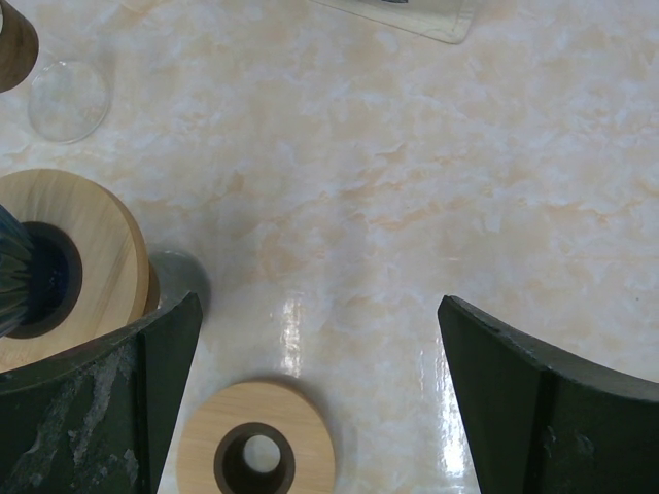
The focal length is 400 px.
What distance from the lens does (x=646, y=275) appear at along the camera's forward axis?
12.47 inches

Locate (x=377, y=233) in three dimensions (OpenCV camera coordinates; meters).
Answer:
(0.040, -0.014, 0.340)

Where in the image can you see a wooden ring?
(257, 454)

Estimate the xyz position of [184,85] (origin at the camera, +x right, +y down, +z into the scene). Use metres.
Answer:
(-0.135, -0.154, 0.374)

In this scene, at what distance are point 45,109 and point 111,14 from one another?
113mm

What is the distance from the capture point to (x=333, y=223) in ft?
1.129

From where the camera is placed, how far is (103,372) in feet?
0.274

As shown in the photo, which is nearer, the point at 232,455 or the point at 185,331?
the point at 185,331

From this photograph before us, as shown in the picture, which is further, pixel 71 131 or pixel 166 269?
pixel 71 131

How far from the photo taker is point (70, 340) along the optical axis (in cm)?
20.1

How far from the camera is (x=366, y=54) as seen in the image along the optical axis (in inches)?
14.31

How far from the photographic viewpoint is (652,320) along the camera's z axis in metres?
0.312

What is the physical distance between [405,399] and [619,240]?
21.5 centimetres

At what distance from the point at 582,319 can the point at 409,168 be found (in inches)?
7.25

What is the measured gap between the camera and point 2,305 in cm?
15.1

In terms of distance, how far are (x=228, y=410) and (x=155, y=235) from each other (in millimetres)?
163

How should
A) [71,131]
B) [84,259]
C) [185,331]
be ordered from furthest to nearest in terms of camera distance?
1. [71,131]
2. [84,259]
3. [185,331]

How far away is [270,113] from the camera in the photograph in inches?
14.29
